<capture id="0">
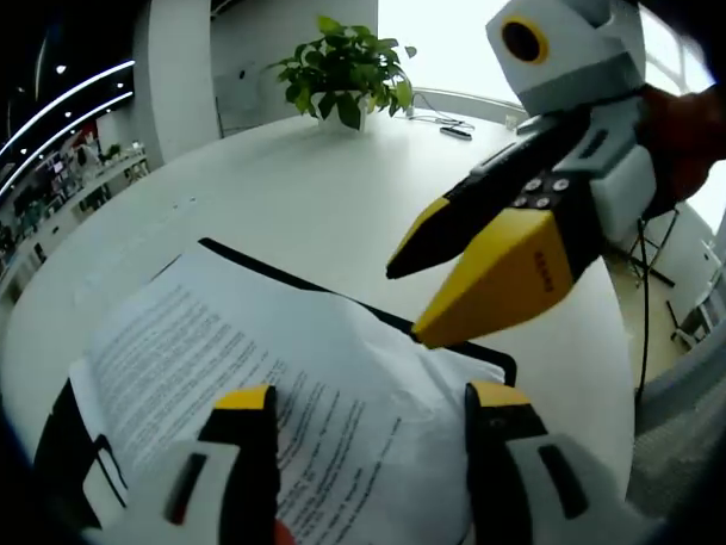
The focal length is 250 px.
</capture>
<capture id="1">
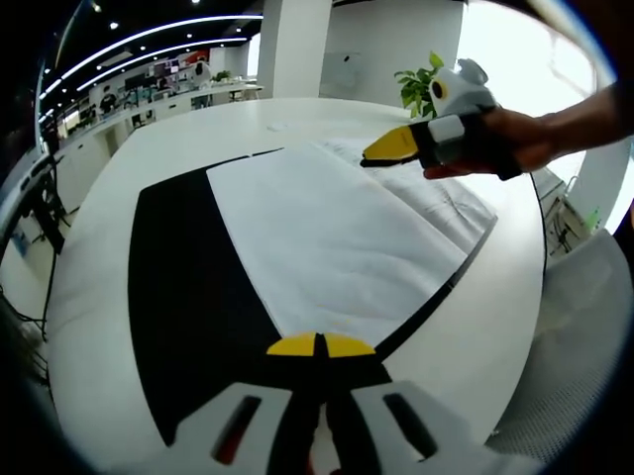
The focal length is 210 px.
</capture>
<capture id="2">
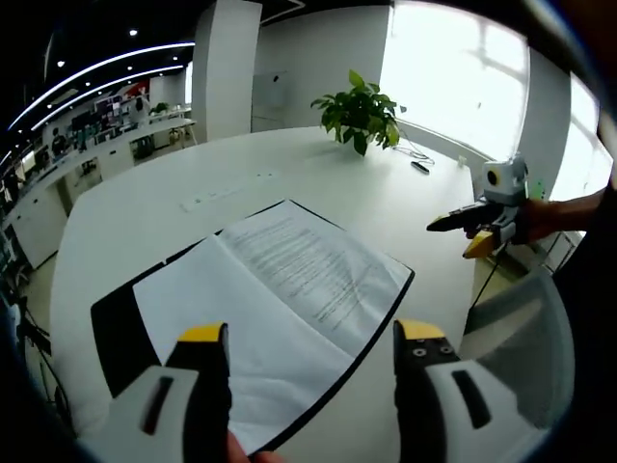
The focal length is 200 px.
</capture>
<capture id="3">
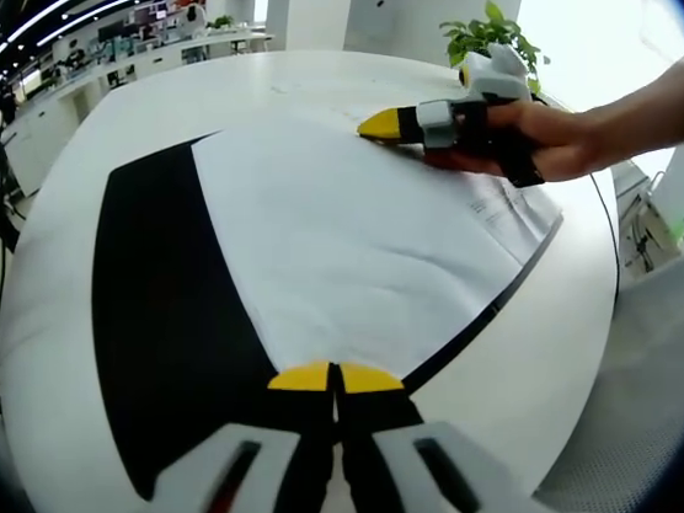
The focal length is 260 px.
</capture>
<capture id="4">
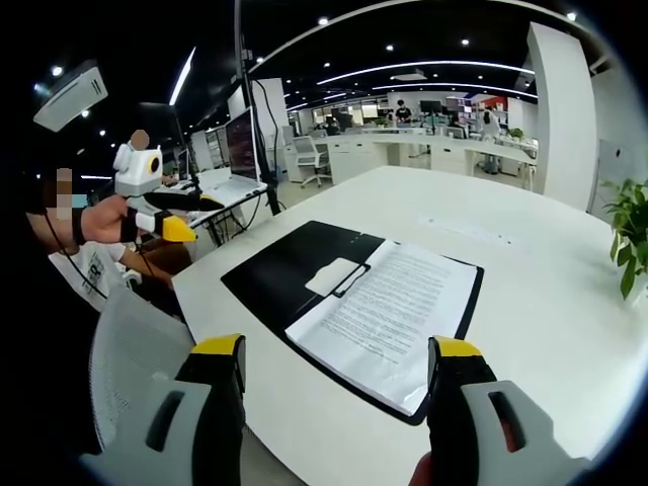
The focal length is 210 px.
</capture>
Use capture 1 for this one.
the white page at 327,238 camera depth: 18.1 centimeters
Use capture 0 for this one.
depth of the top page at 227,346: 13.7 centimeters
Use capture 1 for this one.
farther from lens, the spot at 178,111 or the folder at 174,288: the spot at 178,111
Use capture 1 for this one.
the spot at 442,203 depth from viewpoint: 24.4 centimeters
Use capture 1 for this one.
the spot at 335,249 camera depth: 17.3 centimeters
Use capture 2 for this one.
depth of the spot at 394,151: 105.3 centimeters
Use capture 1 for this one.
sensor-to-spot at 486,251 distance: 20.1 centimeters
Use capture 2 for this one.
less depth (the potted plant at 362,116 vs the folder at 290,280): the folder
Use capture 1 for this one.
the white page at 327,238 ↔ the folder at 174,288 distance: 13.4 centimeters
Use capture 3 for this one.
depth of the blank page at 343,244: 17.1 centimeters
